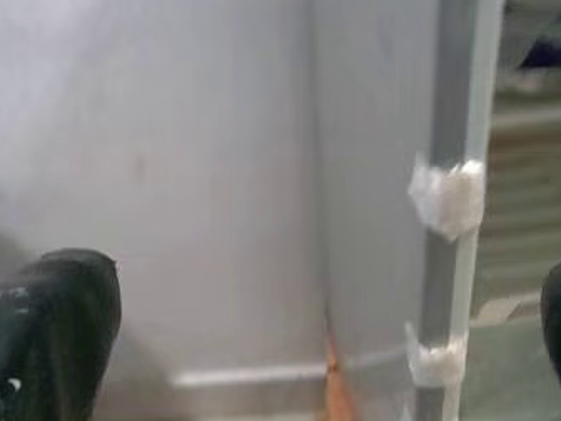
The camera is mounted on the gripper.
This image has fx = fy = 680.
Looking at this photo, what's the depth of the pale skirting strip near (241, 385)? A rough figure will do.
100cm, roughly.
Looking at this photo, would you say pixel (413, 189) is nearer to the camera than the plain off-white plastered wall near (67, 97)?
Yep
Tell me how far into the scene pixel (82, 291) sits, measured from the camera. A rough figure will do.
I'd estimate 9cm.
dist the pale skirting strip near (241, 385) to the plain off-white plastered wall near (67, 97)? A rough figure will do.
Best guess: 48cm.
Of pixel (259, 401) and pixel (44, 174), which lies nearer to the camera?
Pixel (44, 174) is nearer the lens.
